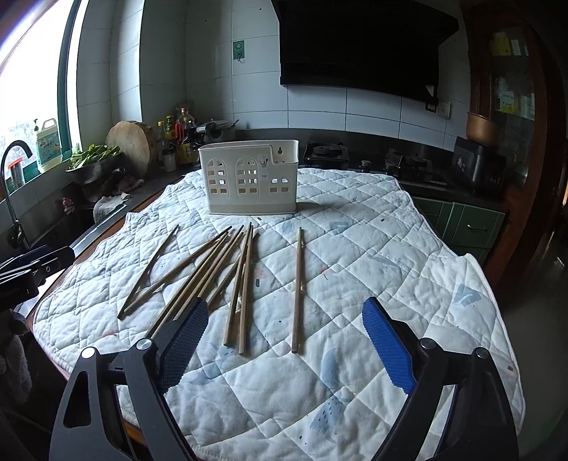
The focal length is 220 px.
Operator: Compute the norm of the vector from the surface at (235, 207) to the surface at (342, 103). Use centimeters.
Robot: 99.3 cm
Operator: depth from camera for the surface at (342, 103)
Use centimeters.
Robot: 100.4 cm
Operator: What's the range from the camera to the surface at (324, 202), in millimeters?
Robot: 487 mm
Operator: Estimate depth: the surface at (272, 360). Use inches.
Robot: 7.5 in
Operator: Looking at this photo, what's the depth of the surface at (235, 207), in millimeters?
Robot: 435 mm
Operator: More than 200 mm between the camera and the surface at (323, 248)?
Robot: Yes
